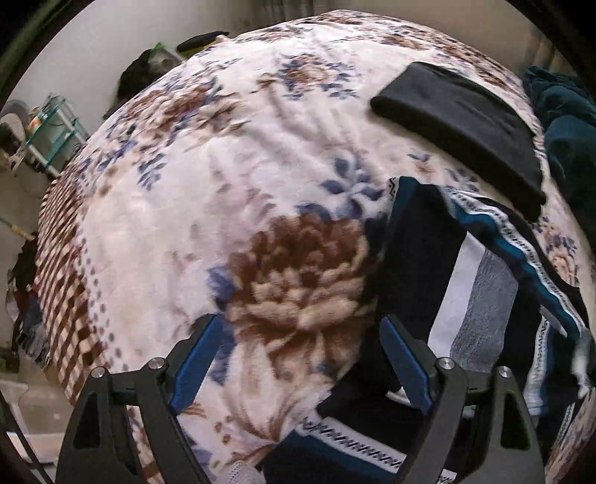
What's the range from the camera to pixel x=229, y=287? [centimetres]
20.2
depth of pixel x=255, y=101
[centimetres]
30.9
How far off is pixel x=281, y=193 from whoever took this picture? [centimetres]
23.9
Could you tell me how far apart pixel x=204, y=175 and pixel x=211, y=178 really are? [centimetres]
1.4
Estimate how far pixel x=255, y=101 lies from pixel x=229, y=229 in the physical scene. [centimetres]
23.8
